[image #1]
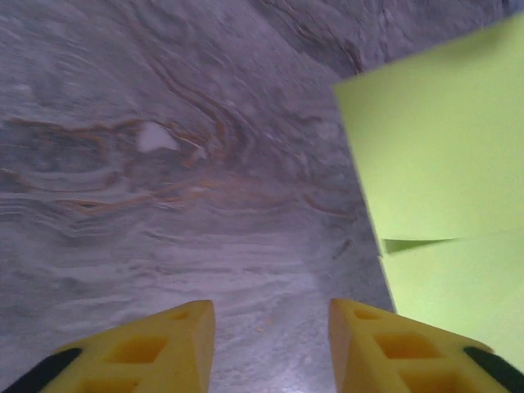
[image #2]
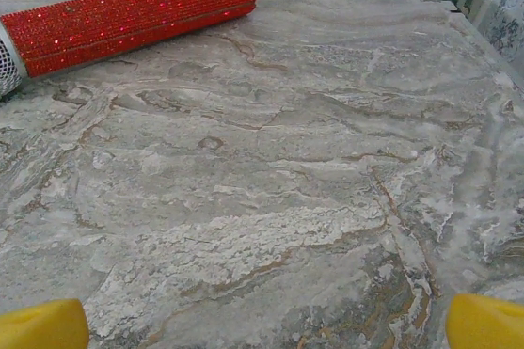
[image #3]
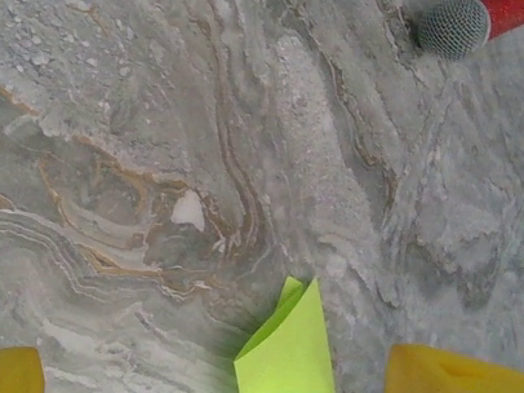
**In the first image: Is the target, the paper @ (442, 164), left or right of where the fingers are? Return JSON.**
{"value": "right"}

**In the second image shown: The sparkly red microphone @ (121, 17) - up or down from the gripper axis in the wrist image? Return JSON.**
{"value": "up"}

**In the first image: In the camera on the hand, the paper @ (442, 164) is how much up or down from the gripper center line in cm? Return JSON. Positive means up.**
{"up_cm": 1.7}

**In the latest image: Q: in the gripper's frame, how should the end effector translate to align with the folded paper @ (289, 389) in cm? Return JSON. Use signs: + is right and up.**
{"right_cm": 4.4, "up_cm": -15.2}

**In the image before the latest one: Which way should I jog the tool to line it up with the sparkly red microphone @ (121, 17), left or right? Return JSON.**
{"value": "left"}

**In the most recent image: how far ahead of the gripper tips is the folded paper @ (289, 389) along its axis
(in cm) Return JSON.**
{"value_cm": 13.6}

